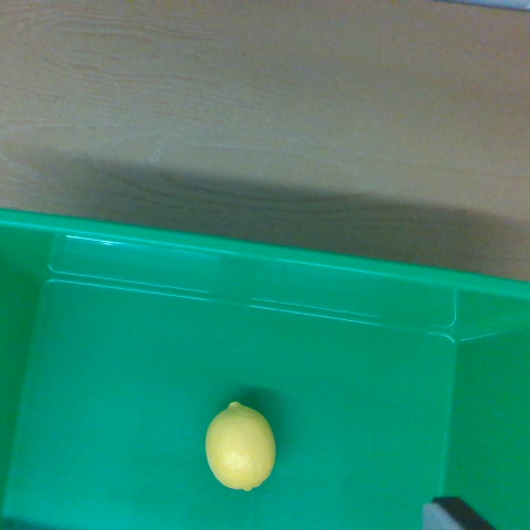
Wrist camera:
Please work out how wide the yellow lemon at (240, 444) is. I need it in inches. 2.1 in
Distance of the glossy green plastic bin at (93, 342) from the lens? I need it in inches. 21.9 in
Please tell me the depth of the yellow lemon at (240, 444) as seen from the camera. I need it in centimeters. 49.6 cm
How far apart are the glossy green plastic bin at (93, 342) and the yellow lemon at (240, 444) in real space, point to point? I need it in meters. 0.149 m
